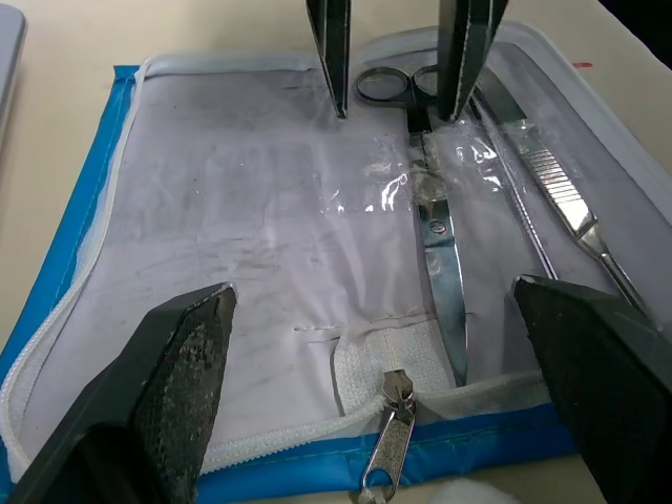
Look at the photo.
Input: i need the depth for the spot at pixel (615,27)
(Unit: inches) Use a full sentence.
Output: Along the camera's viewing axis, the spot at pixel (615,27) is 7.1 inches out.
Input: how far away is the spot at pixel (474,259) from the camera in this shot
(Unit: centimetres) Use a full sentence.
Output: From the lens, the spot at pixel (474,259) is about 10.9 centimetres away.
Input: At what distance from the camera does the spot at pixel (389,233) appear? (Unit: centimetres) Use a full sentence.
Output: The range from the camera to the spot at pixel (389,233) is 11.7 centimetres.
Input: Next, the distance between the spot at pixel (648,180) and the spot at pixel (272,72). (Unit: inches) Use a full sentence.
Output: Measured point to point, the spot at pixel (648,180) and the spot at pixel (272,72) are 5.5 inches apart.
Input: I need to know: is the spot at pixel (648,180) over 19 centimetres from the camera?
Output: Nope.
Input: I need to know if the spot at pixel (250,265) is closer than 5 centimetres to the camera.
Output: Nope.
